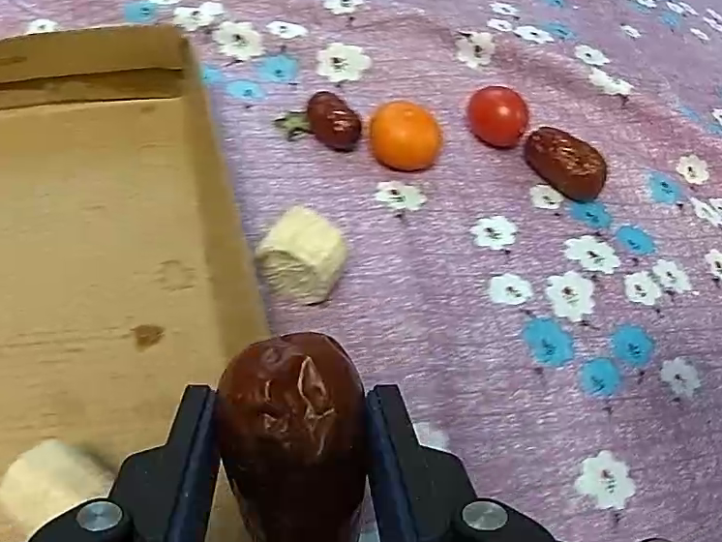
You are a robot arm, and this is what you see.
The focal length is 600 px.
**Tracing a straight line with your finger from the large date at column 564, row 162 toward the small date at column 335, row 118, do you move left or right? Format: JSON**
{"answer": "left"}

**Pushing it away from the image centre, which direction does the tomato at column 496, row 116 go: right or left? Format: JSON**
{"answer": "right"}

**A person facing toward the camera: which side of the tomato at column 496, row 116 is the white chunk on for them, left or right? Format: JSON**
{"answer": "right"}

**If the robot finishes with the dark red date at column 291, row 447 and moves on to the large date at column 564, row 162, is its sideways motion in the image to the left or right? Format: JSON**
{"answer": "right"}

